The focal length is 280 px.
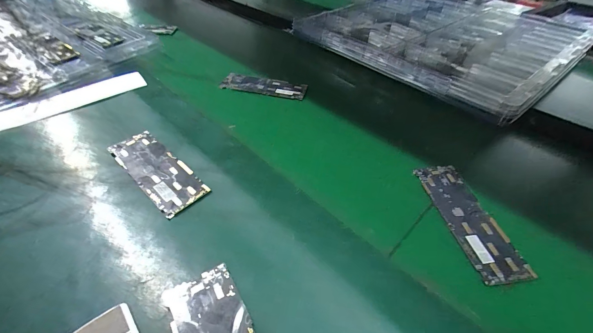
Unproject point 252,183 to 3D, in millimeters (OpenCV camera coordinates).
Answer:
(-43, 17, 273)

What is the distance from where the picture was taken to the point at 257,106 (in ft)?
1.312

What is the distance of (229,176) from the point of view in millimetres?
276

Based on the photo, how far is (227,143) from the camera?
0.308 meters

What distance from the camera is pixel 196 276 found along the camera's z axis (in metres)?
0.203

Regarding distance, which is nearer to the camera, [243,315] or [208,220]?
[243,315]

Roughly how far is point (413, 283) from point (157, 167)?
0.824ft

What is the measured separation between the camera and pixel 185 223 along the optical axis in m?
0.238

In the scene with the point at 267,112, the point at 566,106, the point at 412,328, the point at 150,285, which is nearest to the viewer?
the point at 412,328

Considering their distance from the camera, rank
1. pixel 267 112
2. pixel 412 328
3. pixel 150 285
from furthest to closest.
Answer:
pixel 267 112
pixel 150 285
pixel 412 328

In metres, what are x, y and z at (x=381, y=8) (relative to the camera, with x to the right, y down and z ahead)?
(0.207, -0.383, 0.675)

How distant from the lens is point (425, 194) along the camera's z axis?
0.275m

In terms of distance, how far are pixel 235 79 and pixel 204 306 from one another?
0.325 meters

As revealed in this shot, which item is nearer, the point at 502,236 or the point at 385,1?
the point at 502,236

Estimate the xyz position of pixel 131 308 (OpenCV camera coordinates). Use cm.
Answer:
(-11.2, 9.6, 18.8)

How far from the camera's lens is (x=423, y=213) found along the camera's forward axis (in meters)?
0.260

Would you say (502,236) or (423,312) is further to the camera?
(502,236)

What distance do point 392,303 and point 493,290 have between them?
0.273ft

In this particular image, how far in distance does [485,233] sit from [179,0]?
799 millimetres

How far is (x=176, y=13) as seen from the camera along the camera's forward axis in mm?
725

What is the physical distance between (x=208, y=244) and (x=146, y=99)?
232 mm

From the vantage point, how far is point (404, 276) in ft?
0.670
